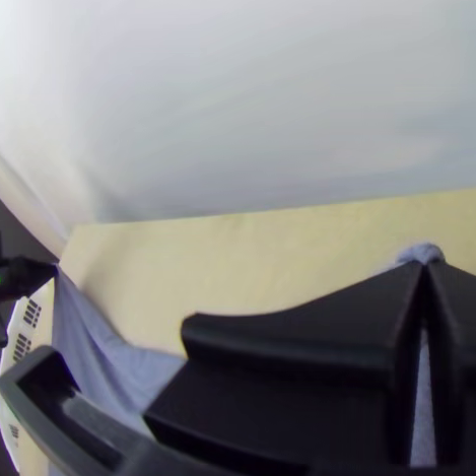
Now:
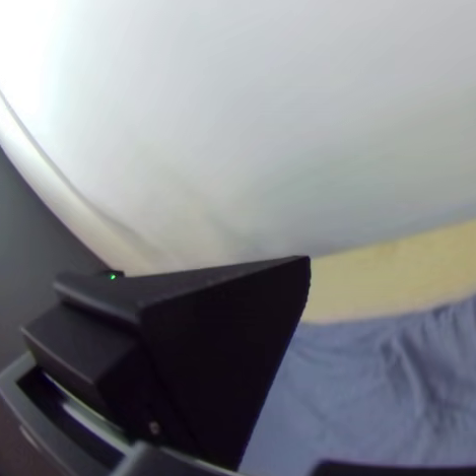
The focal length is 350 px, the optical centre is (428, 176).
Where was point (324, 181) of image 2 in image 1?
[169, 113]
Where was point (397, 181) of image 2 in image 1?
[259, 124]
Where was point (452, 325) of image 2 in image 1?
hidden
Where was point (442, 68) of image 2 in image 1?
out of view
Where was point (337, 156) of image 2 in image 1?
[184, 77]
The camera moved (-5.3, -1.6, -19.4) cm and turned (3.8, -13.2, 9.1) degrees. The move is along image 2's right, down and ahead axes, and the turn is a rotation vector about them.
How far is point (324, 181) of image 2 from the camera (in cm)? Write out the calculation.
Same point in image 1: (169, 113)
Lens distortion: too large to triangulate
Estimated depth ~ 59.1 cm
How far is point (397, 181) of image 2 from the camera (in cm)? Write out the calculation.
Same point in image 1: (259, 124)
Lens distortion: too large to triangulate
Estimated depth ~ 57.3 cm
